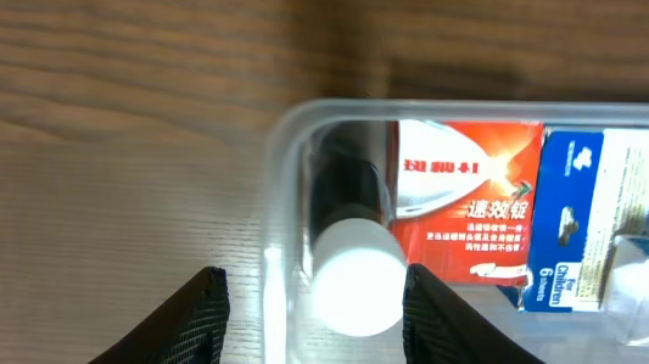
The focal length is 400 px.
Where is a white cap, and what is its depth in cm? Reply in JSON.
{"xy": [359, 267], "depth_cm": 11.8}
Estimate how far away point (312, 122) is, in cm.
21.6
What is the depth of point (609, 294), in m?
0.196
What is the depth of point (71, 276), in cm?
23.4
